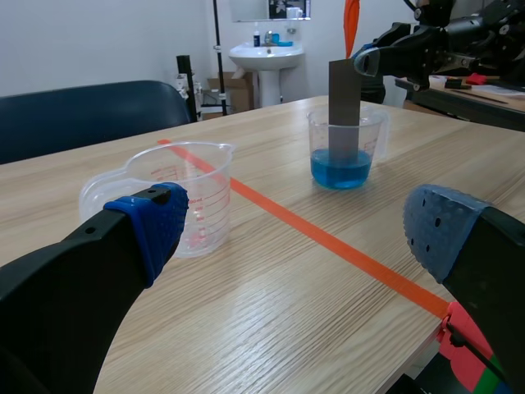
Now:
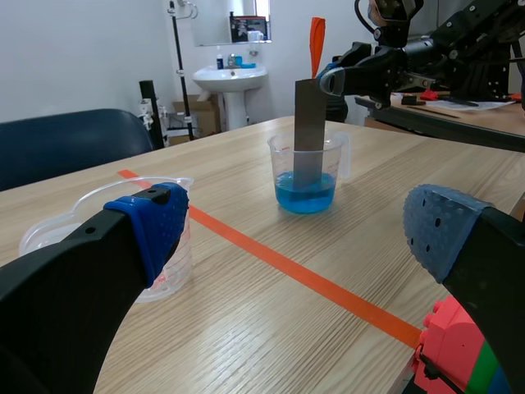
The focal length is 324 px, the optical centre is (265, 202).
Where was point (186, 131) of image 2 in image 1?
[220, 108]
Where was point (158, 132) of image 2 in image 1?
[193, 108]
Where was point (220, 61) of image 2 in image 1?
[257, 38]
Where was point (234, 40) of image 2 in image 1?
[271, 17]
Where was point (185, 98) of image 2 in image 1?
[221, 75]
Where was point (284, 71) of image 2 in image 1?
[322, 51]
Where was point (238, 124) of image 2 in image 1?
[272, 103]
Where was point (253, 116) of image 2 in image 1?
[286, 96]
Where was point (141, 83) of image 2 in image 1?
[178, 57]
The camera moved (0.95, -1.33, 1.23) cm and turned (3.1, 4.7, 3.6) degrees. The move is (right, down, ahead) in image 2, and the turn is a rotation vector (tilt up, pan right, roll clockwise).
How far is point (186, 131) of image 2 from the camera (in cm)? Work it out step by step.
Match in image 1: (220, 108)
Lens distortion: small
Without the rotation = (220, 108) rotated by (-3.1, -4.7, -3.6) degrees = (188, 129)
Parallax in x = 188 - 186 = 2 px, too small to triangulate
Depth by eye: about 201.9 cm
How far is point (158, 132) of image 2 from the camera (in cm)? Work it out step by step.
Match in image 1: (193, 108)
Lens distortion: small
Without the rotation = (193, 108) rotated by (-3.1, -4.7, -3.6) degrees = (160, 130)
Parallax in x = 160 - 158 = 2 px, too small to triangulate
Depth by eye: about 189.0 cm
